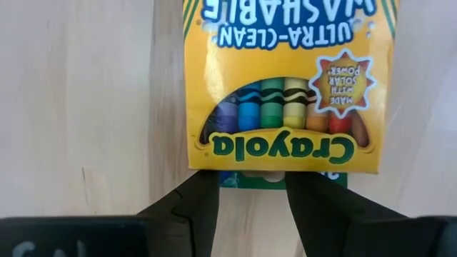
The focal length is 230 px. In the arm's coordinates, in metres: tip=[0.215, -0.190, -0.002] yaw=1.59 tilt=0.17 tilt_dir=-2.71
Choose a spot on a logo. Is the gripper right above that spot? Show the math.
Logo: at (283, 146)
Where the gripper would land: (252, 171)
Error right in the picture ≈ 0.011 m
Error up in the picture ≈ 0.019 m
Picture right, in the arm's axes = (cos(yaw), sin(yaw)) = (cos(1.59), sin(1.59)) = (-0.019, 1.000)
Picture up, in the arm's axes = (-sin(yaw), cos(yaw)) = (-1.000, -0.019)
Move = error right * picture right + error up * picture up = 0.011 * (-0.019, 1.000) + 0.019 * (-1.000, -0.019) = (-0.019, 0.011) m
Goal = tip + move = (0.215, -0.190) + (-0.019, 0.011) = (0.196, -0.179) m
Distance to move = sqrt((-0.019)^2 + 0.011^2) = 0.022 m
Lined up (within 0.02 m)? 0.022 >= 0.02, so no
